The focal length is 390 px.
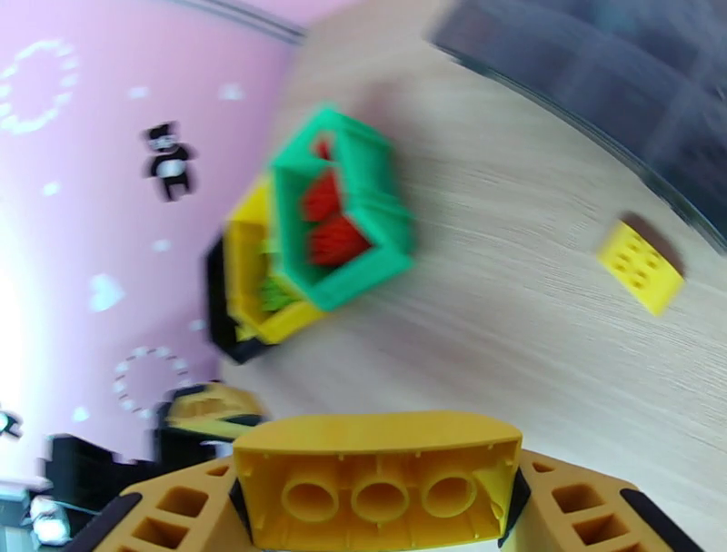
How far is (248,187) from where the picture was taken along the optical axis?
691mm

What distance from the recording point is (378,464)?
7.2 centimetres

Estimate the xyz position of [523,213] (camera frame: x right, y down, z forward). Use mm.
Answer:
(115, -56, 277)

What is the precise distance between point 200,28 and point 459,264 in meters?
0.63

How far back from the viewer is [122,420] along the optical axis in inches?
24.46

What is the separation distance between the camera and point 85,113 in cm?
43.9

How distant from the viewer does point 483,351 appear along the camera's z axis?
0.29m

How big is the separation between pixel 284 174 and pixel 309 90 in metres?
0.22

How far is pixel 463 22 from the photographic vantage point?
254mm

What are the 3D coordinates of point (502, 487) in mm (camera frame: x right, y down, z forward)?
(29, 46, 75)

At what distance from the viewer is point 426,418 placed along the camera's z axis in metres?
0.09

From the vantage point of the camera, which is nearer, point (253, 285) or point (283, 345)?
point (253, 285)

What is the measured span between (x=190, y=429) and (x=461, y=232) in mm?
259

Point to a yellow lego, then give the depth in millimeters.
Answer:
(376, 487), 73 millimeters

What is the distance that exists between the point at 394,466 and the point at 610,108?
0.720ft

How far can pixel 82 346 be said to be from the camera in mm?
540

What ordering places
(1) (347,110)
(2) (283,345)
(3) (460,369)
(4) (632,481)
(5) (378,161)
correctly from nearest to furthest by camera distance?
1. (4) (632,481)
2. (3) (460,369)
3. (5) (378,161)
4. (1) (347,110)
5. (2) (283,345)

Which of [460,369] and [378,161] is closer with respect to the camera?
[460,369]
